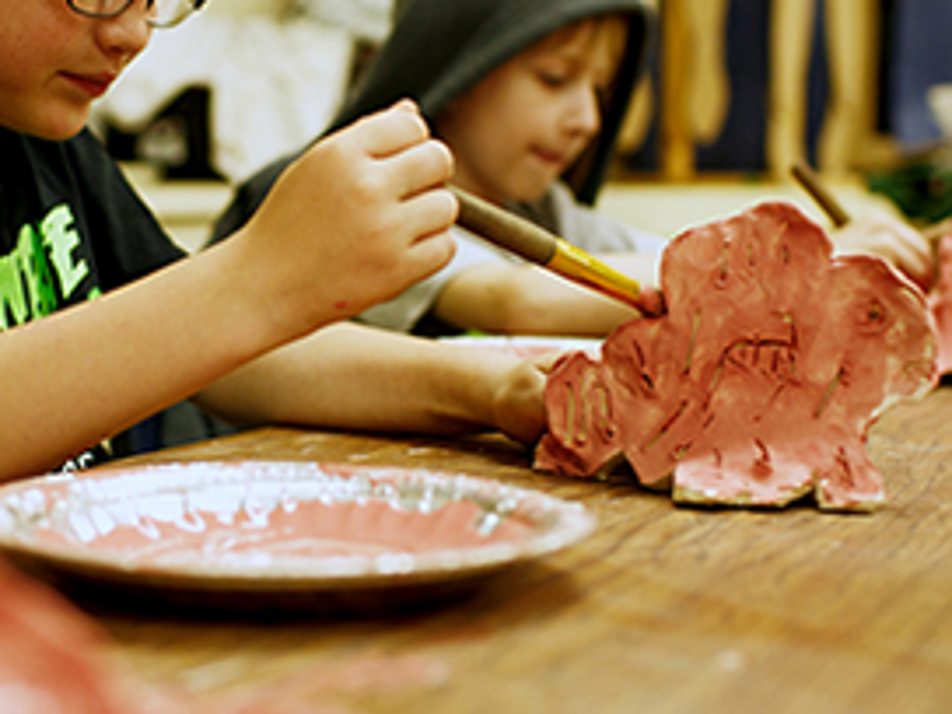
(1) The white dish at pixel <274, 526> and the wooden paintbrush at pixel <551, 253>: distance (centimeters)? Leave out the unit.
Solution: 16.6
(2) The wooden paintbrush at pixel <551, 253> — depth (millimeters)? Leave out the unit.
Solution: 737
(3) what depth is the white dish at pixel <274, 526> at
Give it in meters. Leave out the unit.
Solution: 0.643
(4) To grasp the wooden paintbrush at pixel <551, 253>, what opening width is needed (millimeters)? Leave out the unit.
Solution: 12
